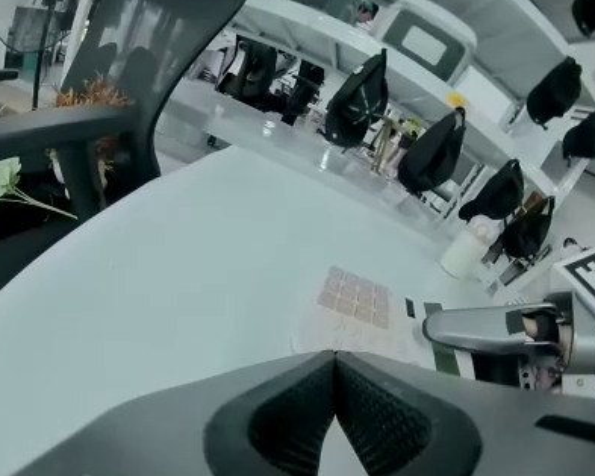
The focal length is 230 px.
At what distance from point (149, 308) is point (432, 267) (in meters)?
0.443

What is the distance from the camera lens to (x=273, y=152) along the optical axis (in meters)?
0.667

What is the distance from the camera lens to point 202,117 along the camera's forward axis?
64.4 cm

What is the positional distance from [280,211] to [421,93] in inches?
22.89

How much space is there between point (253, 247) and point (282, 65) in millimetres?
1605

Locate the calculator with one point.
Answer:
(361, 300)

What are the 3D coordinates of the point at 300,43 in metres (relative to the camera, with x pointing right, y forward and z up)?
(-0.010, 0.857, 0.876)

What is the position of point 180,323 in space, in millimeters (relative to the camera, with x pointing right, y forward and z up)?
(-83, 149, -59)

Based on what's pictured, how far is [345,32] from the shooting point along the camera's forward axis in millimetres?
460

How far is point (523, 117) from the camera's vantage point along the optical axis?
2.652 ft

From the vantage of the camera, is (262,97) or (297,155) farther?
(262,97)

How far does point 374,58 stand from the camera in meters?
0.460

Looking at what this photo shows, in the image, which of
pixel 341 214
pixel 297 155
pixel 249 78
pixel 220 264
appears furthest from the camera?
pixel 249 78

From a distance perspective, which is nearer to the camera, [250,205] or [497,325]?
[497,325]

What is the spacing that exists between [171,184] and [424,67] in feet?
2.339

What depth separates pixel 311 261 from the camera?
26.6 cm

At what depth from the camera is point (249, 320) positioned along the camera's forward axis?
0.567ft

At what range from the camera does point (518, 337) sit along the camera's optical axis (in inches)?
4.68
